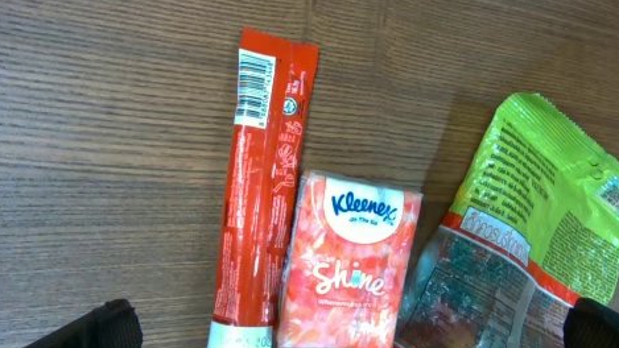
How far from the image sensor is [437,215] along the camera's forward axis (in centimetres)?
22.2

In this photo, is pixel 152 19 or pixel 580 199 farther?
pixel 580 199

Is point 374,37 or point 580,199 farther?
point 580,199

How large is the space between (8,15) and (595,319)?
20.8 cm

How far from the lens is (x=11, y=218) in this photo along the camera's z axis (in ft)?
0.569

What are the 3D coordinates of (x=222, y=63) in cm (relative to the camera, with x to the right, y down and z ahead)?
(-3.7, -4.7, 18.8)

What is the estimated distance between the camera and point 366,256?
181 millimetres

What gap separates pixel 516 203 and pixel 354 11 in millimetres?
125

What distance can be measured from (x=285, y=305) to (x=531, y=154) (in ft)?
0.474

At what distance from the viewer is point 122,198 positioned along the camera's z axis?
0.599 feet

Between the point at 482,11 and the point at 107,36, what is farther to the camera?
the point at 482,11

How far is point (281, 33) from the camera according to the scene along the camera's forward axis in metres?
0.194

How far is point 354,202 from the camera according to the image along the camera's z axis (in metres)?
0.179

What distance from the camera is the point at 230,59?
189mm

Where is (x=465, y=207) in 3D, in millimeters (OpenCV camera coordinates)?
(77, 17, 204)

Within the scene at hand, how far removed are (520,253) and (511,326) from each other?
38mm

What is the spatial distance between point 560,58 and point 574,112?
0.034 metres

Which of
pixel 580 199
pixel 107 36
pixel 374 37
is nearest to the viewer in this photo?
pixel 107 36

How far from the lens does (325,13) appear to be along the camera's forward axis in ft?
0.651

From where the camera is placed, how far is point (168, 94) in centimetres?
18.4

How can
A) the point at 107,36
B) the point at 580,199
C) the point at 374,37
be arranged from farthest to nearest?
the point at 580,199, the point at 374,37, the point at 107,36

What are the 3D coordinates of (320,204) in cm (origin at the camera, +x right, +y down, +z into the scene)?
(0.5, 1.3, 17.7)

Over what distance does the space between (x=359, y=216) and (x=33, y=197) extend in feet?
0.415
